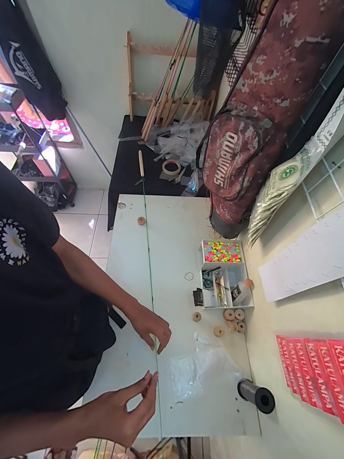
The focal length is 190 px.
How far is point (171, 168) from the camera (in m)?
0.970
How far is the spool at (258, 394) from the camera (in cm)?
51.2
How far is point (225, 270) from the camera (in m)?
0.628
